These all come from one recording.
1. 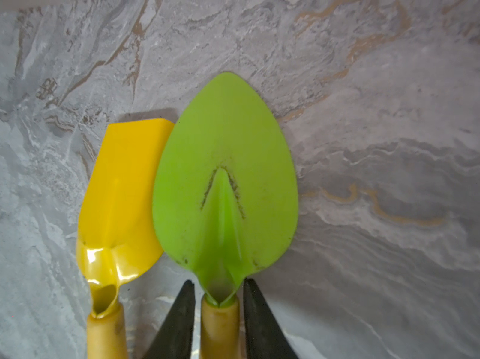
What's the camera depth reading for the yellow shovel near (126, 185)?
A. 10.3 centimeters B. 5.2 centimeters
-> A
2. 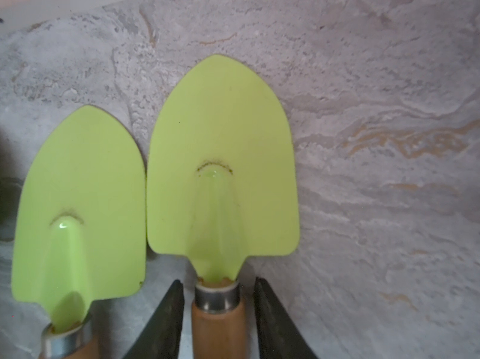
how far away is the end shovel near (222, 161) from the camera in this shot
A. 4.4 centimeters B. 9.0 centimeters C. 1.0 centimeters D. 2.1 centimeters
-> B
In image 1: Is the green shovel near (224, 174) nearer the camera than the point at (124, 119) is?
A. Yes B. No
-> A
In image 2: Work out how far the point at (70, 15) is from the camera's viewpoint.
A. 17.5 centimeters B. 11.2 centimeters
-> B
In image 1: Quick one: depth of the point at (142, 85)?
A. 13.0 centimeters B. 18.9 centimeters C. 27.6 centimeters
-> A
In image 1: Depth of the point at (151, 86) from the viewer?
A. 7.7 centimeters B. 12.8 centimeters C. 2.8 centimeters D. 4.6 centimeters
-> B
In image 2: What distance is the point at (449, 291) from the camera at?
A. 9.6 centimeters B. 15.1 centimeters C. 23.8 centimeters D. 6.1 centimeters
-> A
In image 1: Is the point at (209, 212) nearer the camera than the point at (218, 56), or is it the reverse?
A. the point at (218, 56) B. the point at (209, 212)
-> B
